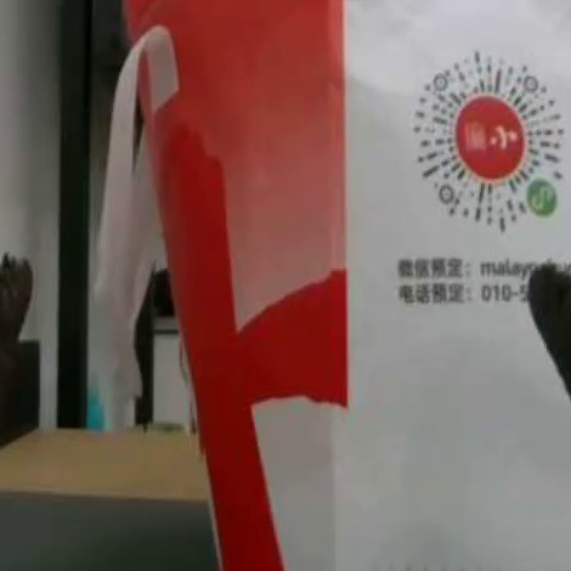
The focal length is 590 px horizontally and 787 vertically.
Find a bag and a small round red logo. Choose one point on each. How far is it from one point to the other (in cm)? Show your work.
Bag: pixel (394, 90), depth ~ 19.1 cm
Small round red logo: pixel (491, 133), depth ~ 18.5 cm
Gap across the image ~ 3.1 cm
Depth gap = 19.1 - 18.5 = 0.6 cm
Straight-line distance = sqrt(gap across the image**2 + depth gap**2) = sqrt(3.1**2 + 0.6**2) = 3.2 cm
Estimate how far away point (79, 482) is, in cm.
61.4
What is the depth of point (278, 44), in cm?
21.0
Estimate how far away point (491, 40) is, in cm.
19.1
